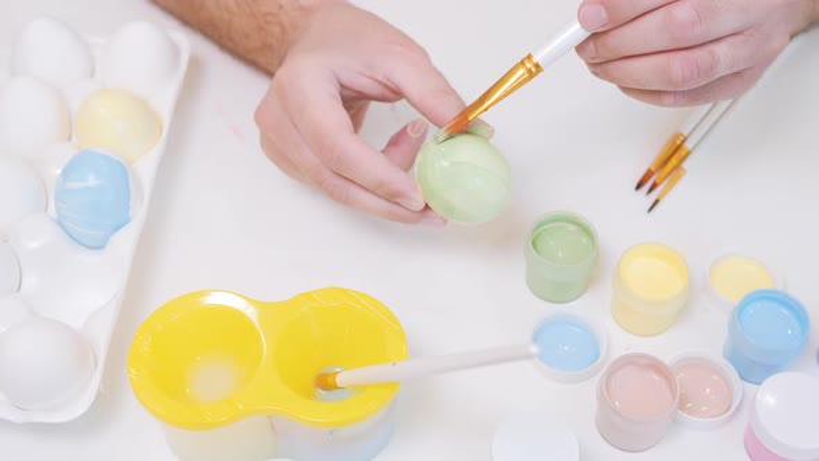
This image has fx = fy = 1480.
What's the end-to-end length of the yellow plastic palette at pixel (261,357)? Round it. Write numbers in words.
thirteen centimetres
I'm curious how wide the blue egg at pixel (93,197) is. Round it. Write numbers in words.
four centimetres
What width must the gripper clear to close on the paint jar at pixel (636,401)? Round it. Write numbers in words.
four centimetres
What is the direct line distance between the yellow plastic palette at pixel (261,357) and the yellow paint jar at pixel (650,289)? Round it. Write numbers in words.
twenty centimetres
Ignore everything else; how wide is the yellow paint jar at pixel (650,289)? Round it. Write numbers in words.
four centimetres
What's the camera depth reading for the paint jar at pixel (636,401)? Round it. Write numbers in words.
seventy centimetres
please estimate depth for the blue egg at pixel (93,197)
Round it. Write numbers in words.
seventy-six centimetres
